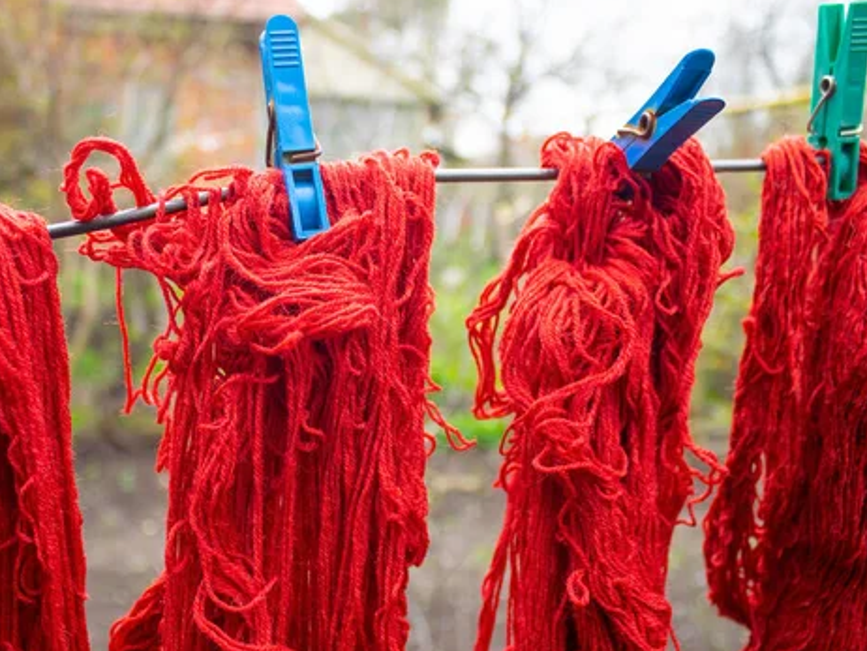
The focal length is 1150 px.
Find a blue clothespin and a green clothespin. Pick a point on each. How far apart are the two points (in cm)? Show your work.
Blue clothespin: at (291, 126), depth ~ 37.6 cm
Green clothespin: at (841, 90), depth ~ 43.4 cm
Difference in the image plane ~ 20.6 cm
Depth difference = 43.4 - 37.6 = 5.8 cm
Total distance = sqrt(difference in the image plane**2 + depth difference**2) = sqrt(20.6**2 + 5.8**2) = 21.4 cm
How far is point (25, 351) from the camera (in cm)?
36.1
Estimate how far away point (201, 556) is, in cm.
36.8
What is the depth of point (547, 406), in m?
0.387
